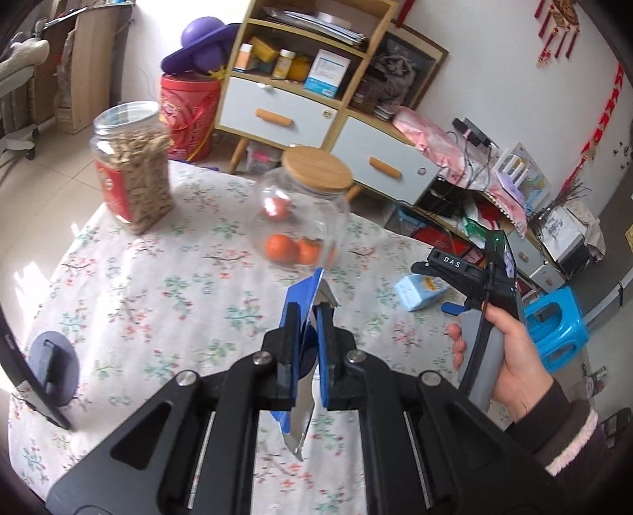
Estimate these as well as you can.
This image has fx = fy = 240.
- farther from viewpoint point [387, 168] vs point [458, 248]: Point [458, 248]
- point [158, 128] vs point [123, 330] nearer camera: Point [123, 330]
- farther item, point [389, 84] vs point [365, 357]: Point [389, 84]
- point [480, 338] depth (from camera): 7.2 inches
